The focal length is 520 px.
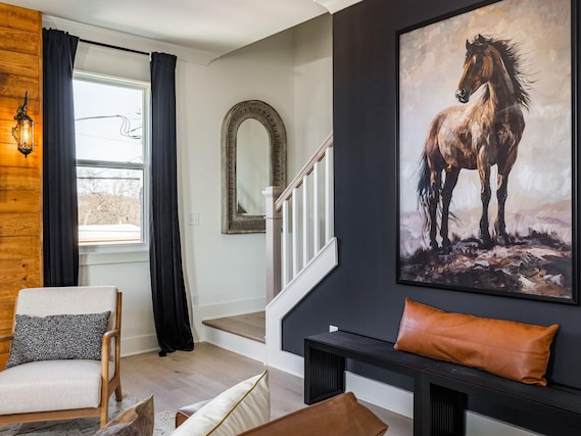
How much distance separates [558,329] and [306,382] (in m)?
1.53

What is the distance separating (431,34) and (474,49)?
1.04 ft

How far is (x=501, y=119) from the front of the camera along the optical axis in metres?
2.69

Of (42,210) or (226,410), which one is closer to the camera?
(226,410)

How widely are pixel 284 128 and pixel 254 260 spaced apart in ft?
4.82

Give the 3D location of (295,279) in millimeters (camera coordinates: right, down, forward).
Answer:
(39, 461, 3924)

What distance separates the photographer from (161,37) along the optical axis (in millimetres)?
4545

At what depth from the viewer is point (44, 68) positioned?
3.99 m

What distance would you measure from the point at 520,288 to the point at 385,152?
1163mm

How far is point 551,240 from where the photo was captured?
2500mm

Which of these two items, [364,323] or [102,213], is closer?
[364,323]

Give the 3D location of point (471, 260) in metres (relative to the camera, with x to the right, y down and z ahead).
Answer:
(0.98, 0.23, 2.84)

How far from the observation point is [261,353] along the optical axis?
4.26 meters

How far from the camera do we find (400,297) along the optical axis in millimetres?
3212

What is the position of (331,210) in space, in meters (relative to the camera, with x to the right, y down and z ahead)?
(0.30, -0.05, 3.85)

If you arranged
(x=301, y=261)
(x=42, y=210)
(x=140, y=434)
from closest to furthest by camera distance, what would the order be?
1. (x=140, y=434)
2. (x=42, y=210)
3. (x=301, y=261)

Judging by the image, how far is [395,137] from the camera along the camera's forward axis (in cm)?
322

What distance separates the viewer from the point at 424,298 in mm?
3074

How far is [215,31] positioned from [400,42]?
5.96 ft

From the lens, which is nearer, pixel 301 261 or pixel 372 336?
pixel 372 336

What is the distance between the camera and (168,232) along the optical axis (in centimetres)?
461

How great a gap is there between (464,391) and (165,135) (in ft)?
10.8

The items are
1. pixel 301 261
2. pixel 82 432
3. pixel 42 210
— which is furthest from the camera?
pixel 301 261
